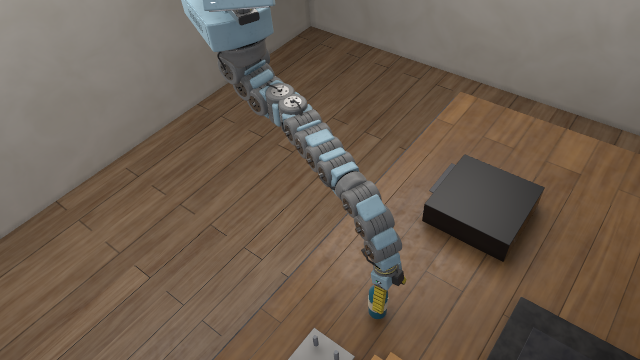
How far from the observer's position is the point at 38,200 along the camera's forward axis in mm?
2913

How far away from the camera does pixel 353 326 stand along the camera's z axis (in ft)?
4.966

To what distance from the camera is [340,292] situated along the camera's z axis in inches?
63.05

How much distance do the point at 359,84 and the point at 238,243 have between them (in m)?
1.667

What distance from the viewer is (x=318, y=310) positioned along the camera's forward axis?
1.561 meters

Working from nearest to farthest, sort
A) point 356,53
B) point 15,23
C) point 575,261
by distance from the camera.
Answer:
point 575,261
point 15,23
point 356,53

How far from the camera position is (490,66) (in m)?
3.447

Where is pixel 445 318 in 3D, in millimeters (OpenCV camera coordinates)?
(402, 444, 1512)

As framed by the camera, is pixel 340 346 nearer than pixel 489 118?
Yes

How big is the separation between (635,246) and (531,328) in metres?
0.550

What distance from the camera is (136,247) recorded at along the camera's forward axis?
106.69 inches

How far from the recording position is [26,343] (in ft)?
7.682

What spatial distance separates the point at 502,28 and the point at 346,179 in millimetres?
2521

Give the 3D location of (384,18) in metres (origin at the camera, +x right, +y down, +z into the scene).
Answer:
(0.516, -1.292, 3.778)

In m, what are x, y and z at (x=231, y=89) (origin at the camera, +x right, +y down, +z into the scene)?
(-0.700, -0.716, 3.733)

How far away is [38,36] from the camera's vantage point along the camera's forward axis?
252.0cm

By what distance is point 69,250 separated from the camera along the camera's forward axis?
2.727 metres

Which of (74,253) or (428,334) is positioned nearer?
(428,334)

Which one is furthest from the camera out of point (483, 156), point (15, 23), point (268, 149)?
point (268, 149)

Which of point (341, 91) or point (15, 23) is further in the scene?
point (341, 91)

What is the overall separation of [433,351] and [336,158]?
2.203 feet

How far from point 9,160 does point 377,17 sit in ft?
9.098

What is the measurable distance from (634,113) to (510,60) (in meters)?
0.844
